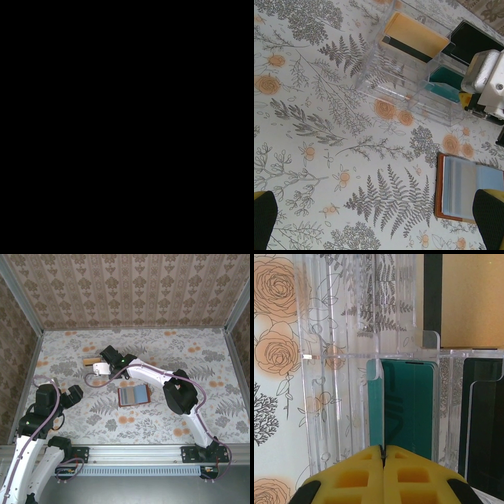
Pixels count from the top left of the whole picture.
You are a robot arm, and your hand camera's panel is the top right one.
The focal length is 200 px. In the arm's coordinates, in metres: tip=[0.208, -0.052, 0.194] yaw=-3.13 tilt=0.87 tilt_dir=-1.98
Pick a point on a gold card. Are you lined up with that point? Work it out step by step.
Gold card: pixel (415, 37)
Spot straight below the gripper: (308, 195)
Gap right in the image ≈ 0.117 m
Gap up in the image ≈ 0.214 m
Image right, in the arm's axes = (cos(yaw), sin(yaw)) = (cos(-3.13), sin(-3.13)) = (-1.000, -0.012)
Image up, in the arm's axes = (-sin(yaw), cos(yaw)) = (0.012, -1.000)
Move = gap right × image right + gap up × image up = 0.117 × (-1.000, -0.012) + 0.214 × (0.012, -1.000) = (-0.114, -0.215) m
Target = tip + move = (0.208, -0.052) + (-0.114, -0.215) = (0.094, -0.267) m
Distance to move = √((-0.114)² + (-0.215)²) = 0.243 m
Lined up (within 0.02 m)? 0.243 ≥ 0.02, so no
